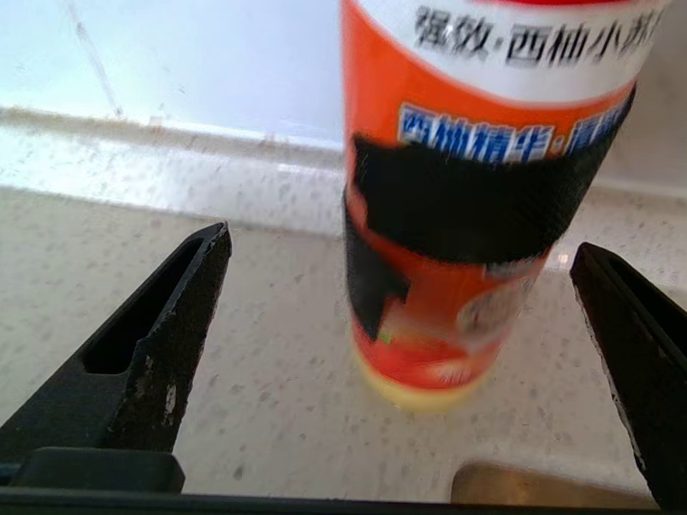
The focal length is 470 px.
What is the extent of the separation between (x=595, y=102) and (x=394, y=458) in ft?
0.457

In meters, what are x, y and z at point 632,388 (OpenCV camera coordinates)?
(0.055, 0.025, 0.087)

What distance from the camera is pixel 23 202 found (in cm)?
26.4

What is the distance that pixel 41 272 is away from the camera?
0.230 meters

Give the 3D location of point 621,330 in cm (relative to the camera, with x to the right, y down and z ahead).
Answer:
(5.6, 1.5, 9.1)

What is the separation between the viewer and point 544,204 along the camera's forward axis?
9.1cm

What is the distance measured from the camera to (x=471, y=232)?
94mm

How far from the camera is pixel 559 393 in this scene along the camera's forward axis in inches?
7.24

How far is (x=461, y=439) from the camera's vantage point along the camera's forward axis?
0.571 ft

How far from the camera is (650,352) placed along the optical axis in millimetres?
82

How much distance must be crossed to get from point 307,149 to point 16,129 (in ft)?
0.484

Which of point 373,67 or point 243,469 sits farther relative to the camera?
point 243,469

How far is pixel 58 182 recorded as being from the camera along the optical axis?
0.844 feet

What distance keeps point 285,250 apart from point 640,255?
16.8cm

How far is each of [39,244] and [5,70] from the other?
3.38 inches

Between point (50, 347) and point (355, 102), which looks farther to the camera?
point (50, 347)

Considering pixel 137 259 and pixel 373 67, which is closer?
pixel 373 67

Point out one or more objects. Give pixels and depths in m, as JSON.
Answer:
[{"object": "orange dish-soap bottle", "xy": [471, 215], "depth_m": 0.090}]
